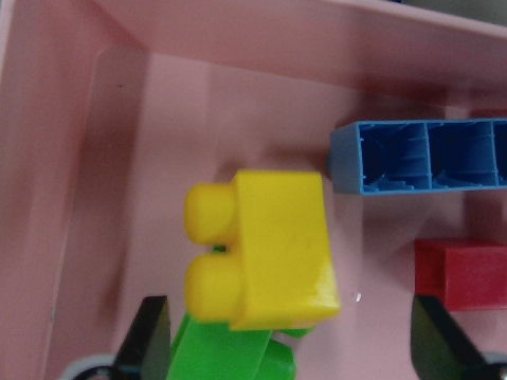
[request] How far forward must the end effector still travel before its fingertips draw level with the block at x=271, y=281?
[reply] That'd be 3.1 centimeters.
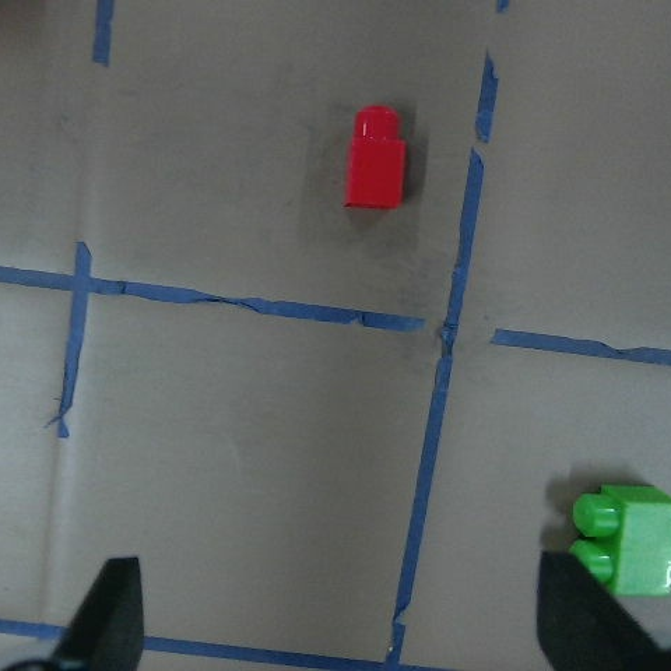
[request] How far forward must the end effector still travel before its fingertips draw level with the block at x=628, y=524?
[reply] That'd be 23.7 centimeters.
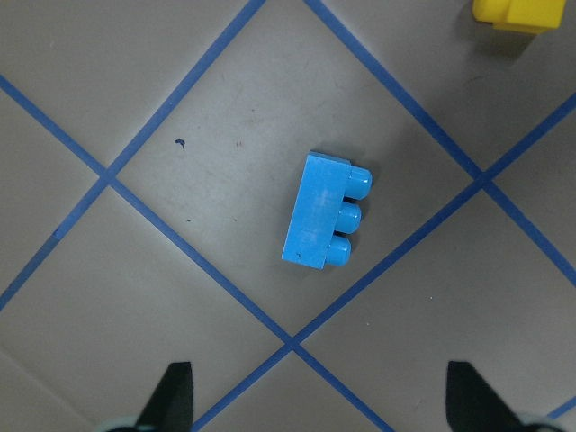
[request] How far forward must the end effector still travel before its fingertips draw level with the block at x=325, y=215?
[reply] That'd be 19.5 centimeters.
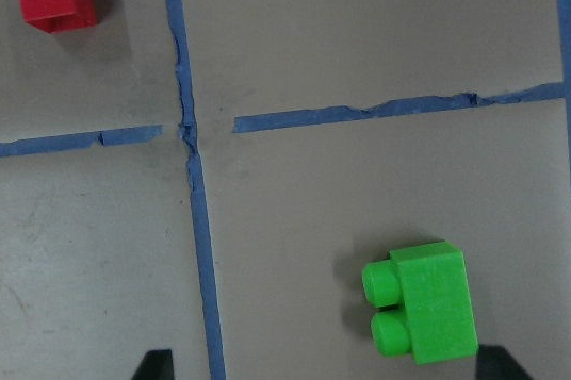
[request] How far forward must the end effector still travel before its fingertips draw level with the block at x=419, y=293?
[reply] That'd be 12.3 centimeters.
